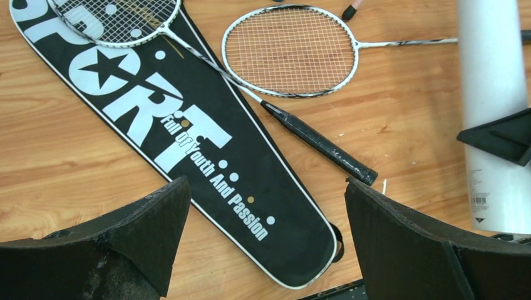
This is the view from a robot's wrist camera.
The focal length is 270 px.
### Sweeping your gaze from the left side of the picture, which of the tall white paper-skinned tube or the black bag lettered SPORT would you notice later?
The tall white paper-skinned tube.

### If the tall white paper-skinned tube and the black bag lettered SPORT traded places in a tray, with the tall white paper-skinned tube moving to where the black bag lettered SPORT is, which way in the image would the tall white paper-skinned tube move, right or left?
Left.

